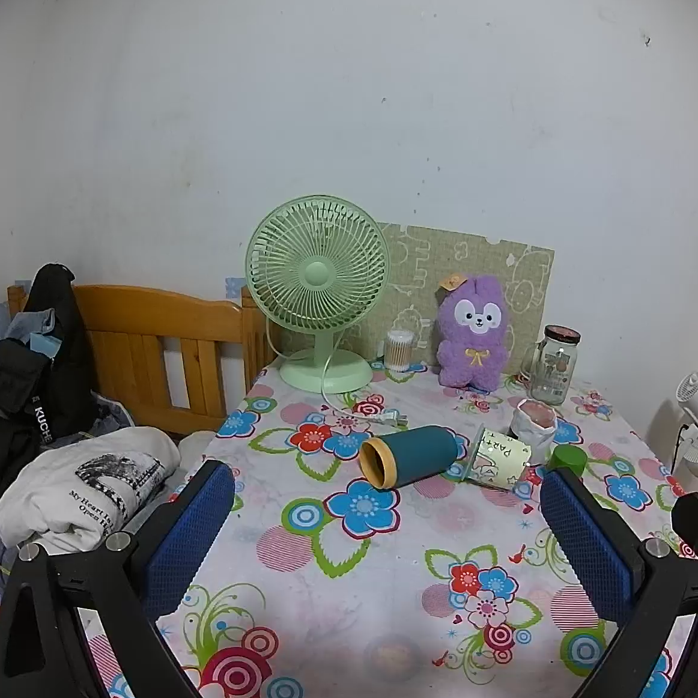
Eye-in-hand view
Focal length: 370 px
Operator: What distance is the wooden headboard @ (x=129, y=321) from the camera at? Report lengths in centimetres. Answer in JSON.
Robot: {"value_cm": 73.0}
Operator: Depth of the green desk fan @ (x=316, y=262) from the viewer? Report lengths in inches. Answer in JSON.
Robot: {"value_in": 19.9}
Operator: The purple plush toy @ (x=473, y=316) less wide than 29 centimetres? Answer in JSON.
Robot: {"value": true}
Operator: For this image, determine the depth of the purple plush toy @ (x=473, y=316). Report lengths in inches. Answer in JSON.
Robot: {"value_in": 26.7}
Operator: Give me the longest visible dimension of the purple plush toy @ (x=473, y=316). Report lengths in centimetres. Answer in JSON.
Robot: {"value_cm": 20.9}
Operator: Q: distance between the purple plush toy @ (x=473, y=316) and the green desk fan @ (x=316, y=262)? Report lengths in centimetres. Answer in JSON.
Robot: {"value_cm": 31.9}
